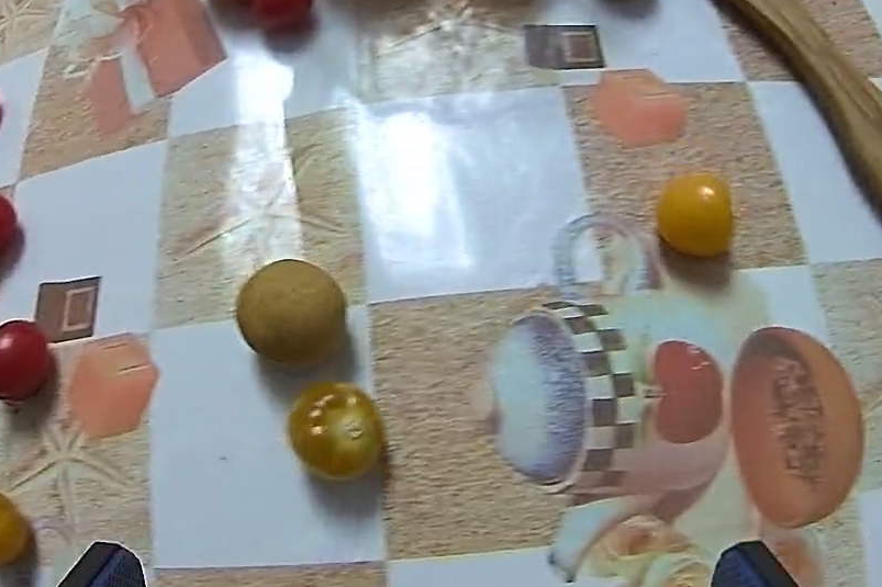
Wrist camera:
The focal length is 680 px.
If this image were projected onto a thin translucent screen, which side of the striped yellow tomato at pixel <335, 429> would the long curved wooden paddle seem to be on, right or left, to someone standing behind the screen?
left
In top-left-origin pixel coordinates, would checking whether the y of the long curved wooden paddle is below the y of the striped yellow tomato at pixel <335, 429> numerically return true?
yes
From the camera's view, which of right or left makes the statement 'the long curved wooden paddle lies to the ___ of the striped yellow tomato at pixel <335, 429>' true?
right
